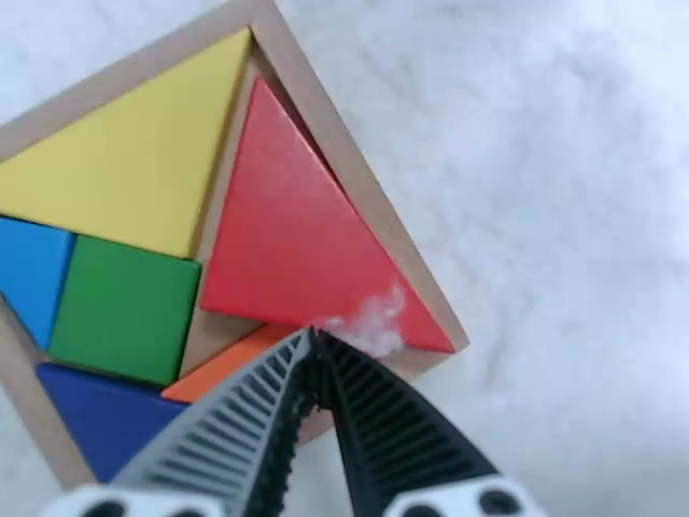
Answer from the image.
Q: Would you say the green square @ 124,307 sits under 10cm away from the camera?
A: No
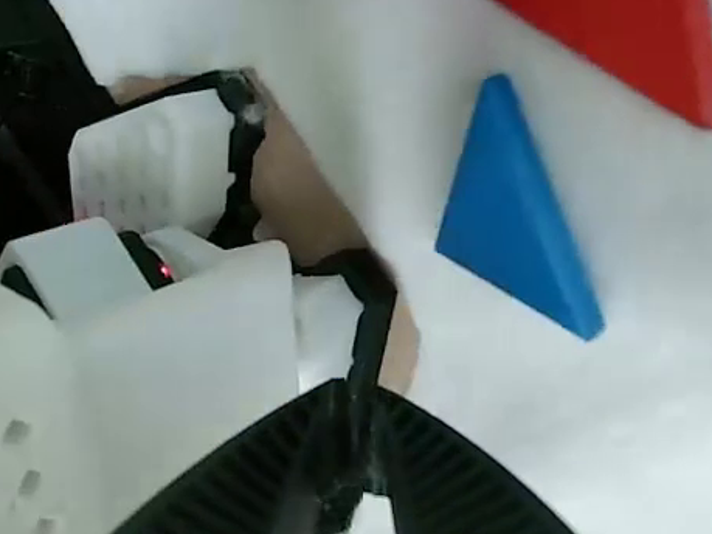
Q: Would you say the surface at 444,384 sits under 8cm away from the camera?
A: No
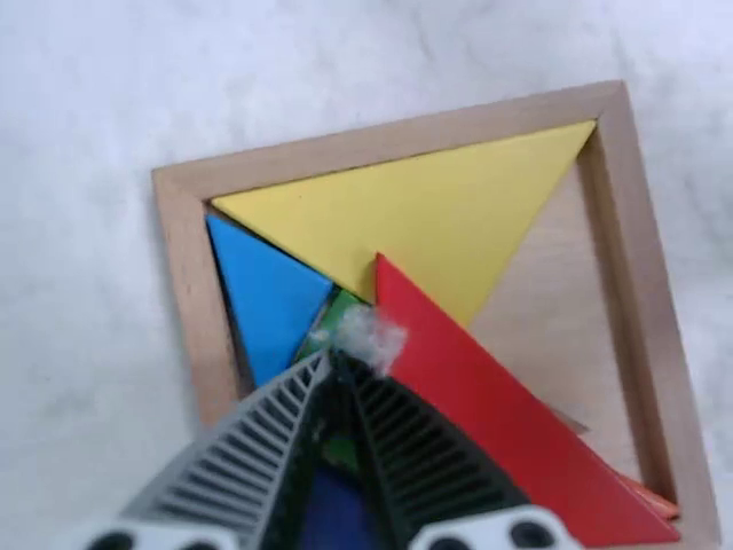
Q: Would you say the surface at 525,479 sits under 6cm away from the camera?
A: No
